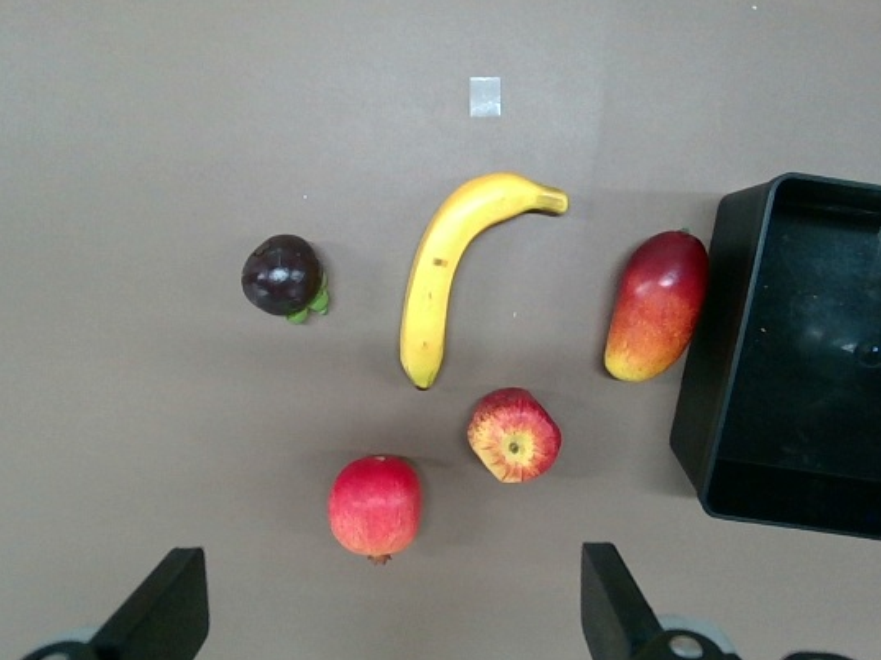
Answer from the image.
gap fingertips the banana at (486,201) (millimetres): 345
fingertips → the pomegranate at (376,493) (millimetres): 329
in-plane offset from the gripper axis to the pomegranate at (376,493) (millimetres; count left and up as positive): (37, -98)
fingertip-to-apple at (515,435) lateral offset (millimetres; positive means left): -68
